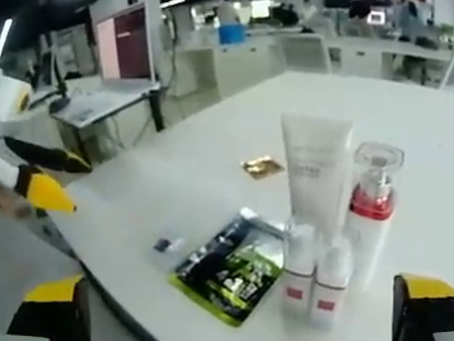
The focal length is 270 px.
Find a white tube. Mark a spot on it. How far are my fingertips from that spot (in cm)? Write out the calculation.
Where the fingertips would meet: at (262, 272), depth ≈ 12.8 cm
White tube: at (316, 141), depth ≈ 21.0 cm
Forward = object depth - fingertip depth = 21.0 - 12.8 = 8.2 cm
Right of the fingertips ≈ 5.0 cm
Down from the fingertips ≈ -7.2 cm
Straight-line distance = √(forward² + right² + down²) = √(8.2² + 5.0² + (-7.2)²) = 12.0 cm
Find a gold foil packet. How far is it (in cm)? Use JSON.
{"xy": [260, 167], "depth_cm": 51.3}
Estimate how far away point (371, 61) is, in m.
2.06
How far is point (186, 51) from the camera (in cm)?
334.1
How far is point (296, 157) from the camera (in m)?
0.22
